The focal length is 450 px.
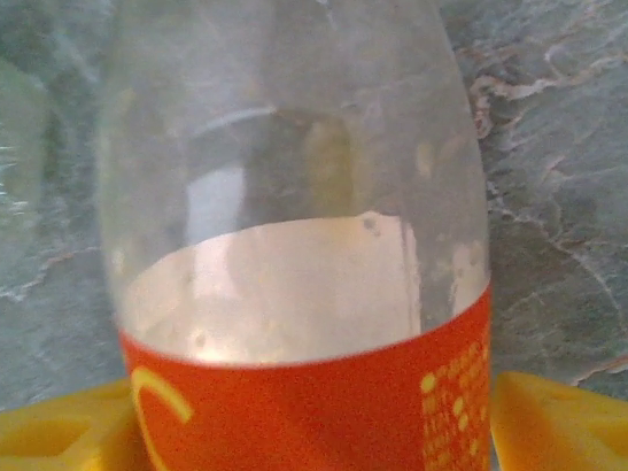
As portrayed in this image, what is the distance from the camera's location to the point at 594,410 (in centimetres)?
7.1

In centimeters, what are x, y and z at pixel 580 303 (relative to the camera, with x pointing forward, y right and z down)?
(9.3, 5.7, 1.5)

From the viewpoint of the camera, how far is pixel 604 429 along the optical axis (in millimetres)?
68

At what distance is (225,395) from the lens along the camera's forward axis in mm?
50

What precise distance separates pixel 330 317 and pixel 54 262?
4.19 inches

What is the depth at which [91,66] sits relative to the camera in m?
0.10

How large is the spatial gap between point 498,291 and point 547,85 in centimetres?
4.4

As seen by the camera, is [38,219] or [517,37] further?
[38,219]

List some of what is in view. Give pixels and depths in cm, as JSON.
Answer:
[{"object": "orange-labelled bottle", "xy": [309, 285], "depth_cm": 5.2}]

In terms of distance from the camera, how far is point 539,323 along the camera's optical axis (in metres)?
0.10

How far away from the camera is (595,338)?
9.5 centimetres

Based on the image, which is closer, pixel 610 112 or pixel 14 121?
pixel 610 112

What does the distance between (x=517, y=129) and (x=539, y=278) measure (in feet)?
0.11

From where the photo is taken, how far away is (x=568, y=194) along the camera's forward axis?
87mm

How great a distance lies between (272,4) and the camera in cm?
7.9

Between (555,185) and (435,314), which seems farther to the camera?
(555,185)

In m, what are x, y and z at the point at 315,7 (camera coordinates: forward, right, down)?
(0.078, 0.000, -0.040)

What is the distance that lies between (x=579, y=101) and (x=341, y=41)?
0.151 feet
